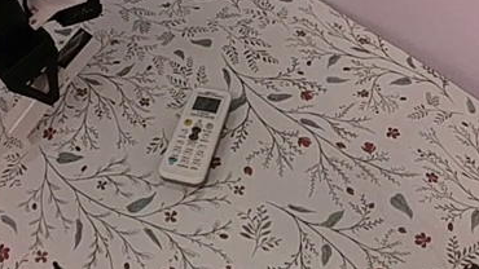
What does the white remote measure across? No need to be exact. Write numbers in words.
Two inches.
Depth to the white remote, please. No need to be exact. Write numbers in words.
Eighteen inches.
